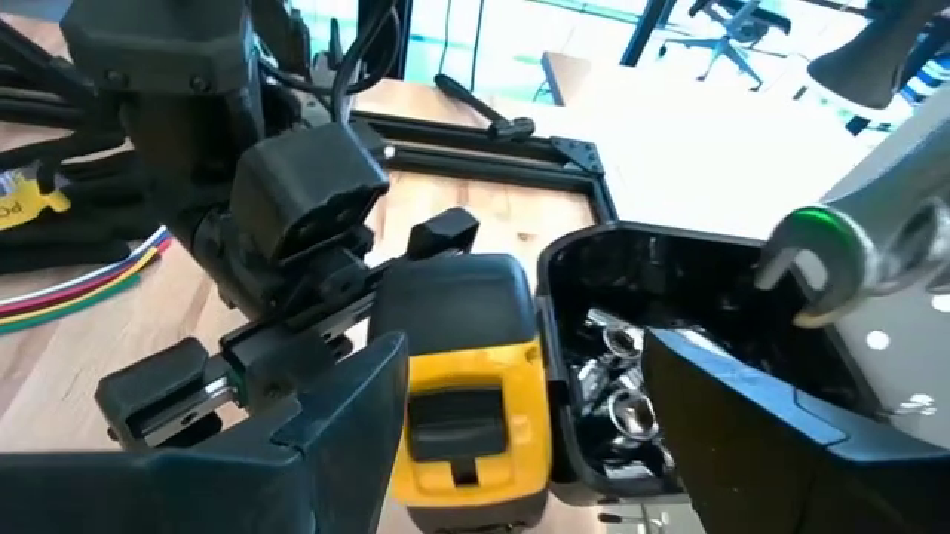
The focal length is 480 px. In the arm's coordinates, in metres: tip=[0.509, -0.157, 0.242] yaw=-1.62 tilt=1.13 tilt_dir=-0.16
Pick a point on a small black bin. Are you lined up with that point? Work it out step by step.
Small black bin: at (686, 272)
Going straight down, the gripper lands: below the image
Gap right in the image ≈ 0.085 m
Gap up in the image ≈ 0.078 m
Image right, in the arm's axes = (cos(yaw), sin(yaw)) = (cos(-1.62), sin(-1.62)) = (-0.049, -0.999)
Image up, in the arm's axes = (-sin(yaw), cos(yaw)) = (0.999, -0.049)
Move = gap right * image right + gap up * image up = 0.085 * (-0.049, -0.999) + 0.078 * (0.999, -0.049) = (0.074, -0.089) m
Goal = tip + move = (0.509, -0.157) + (0.074, -0.089) = (0.583, -0.246) m
Distance to move = sqrt(0.074^2 + (-0.089)^2) = 0.116 m
Lined up (within 0.02 m)? 0.116 >= 0.02, so no
